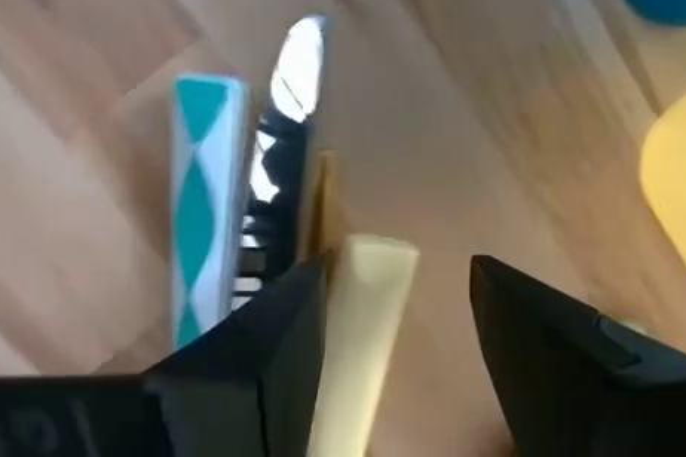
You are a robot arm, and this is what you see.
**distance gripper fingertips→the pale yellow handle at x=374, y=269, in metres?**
0.01

